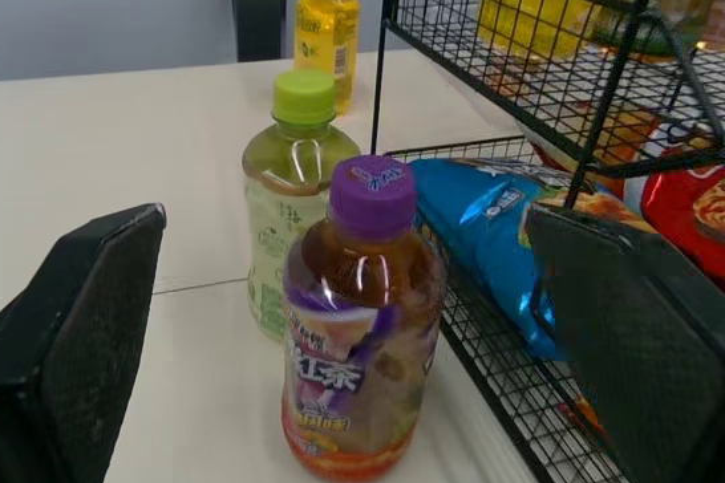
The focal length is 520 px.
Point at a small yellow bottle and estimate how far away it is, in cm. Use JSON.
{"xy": [328, 7], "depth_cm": 50.2}
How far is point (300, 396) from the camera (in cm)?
22.5
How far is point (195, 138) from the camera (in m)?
0.517
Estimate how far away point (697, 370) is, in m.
0.060
